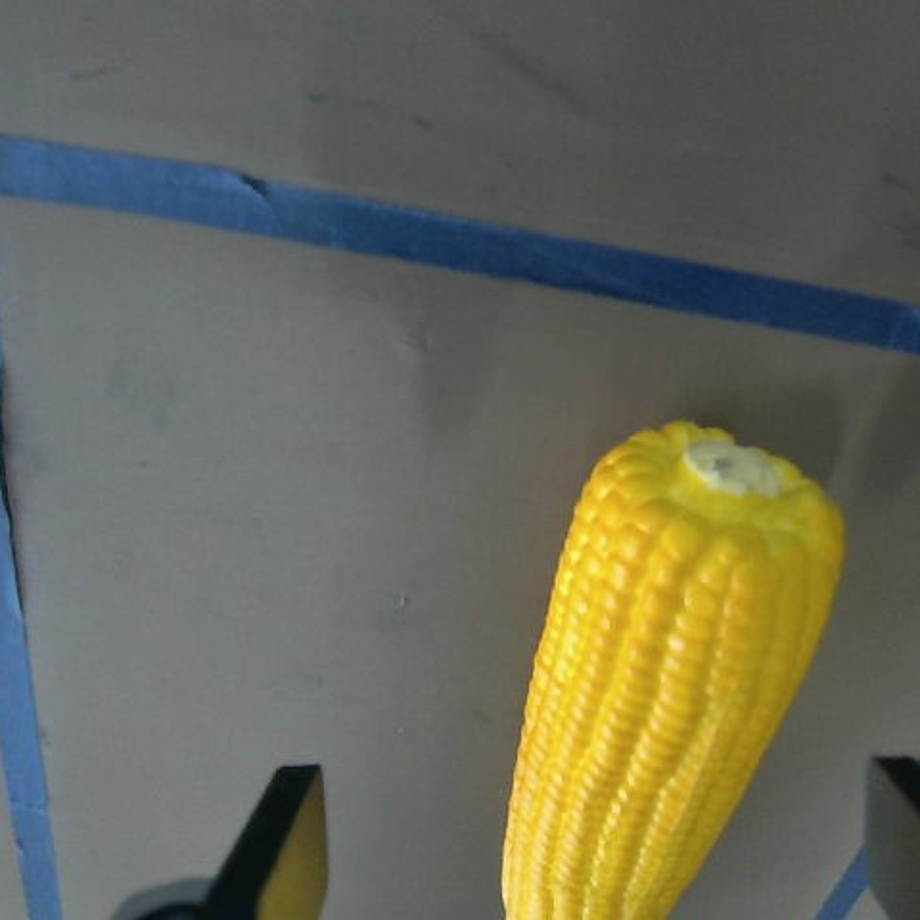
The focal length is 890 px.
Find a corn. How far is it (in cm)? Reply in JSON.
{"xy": [698, 570], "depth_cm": 15.0}
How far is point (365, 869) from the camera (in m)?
0.26
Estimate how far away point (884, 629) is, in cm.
21.6
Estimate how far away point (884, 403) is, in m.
0.18
